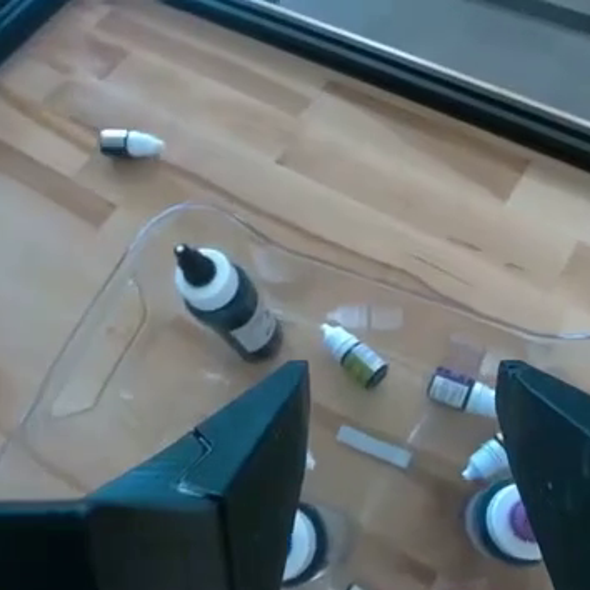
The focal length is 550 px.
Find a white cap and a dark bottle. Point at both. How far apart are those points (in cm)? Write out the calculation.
White cap: pixel (487, 464), depth ≈ 29.4 cm
Dark bottle: pixel (220, 297), depth ≈ 26.6 cm
Difference across the image ≈ 16.3 cm
Depth difference = 29.4 − 26.6 = 2.8 cm
Distance = √(difference across the image² + depth difference²) = √(16.3² + 2.8²) = 16.5 cm
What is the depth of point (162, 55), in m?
0.47
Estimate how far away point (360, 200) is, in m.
0.39
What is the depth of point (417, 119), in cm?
41.5
